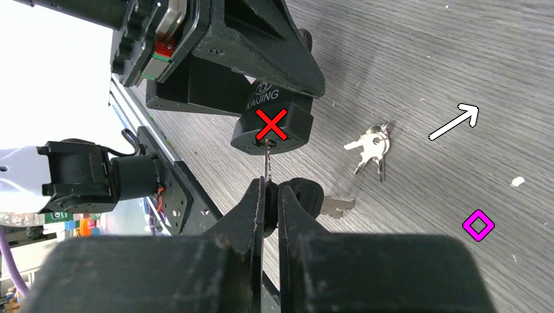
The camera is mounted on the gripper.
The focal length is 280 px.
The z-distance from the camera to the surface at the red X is 15.1 cm.
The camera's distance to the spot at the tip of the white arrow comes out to 14.4 cm.
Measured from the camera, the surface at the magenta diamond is 14.6 cm away.
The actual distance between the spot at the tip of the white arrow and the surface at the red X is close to 10.6 cm.
